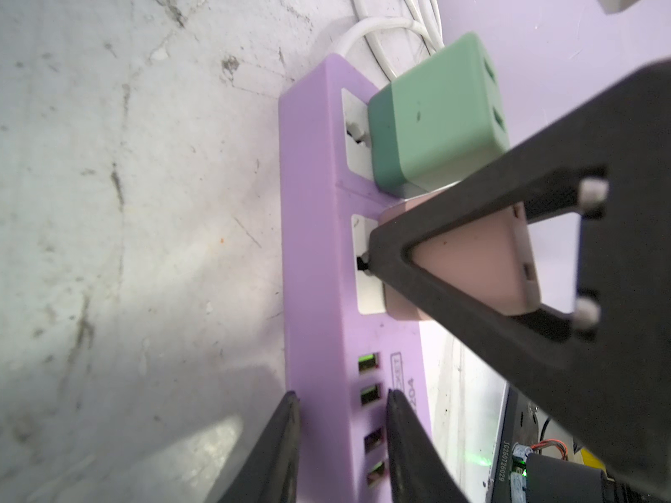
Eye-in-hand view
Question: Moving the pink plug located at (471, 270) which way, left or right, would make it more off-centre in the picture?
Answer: Right.

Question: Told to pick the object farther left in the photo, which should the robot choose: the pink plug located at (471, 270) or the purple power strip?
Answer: The purple power strip.

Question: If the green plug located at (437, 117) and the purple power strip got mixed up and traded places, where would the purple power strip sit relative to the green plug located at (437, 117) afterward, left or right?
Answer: Right.

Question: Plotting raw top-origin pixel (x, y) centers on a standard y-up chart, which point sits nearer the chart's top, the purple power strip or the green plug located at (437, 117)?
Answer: The purple power strip.

